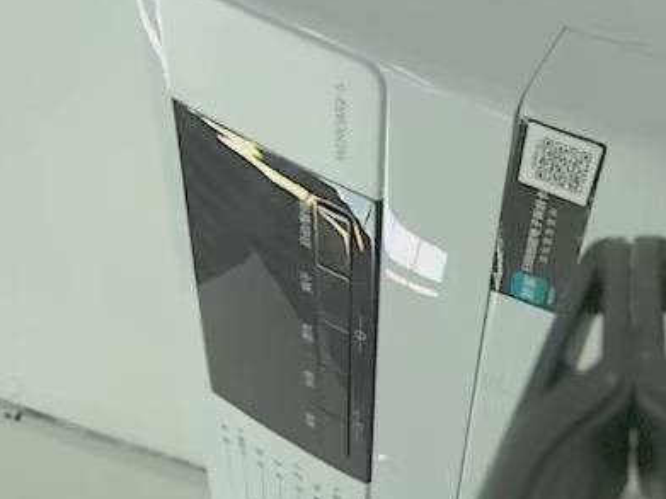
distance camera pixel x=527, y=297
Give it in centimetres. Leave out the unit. 27.5
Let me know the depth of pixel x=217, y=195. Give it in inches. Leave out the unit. 13.1
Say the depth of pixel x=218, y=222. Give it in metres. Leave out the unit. 0.341
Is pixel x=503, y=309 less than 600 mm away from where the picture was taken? Yes.
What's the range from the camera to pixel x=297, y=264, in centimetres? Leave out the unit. 32.8
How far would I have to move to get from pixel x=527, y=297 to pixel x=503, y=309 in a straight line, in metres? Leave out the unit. 0.011
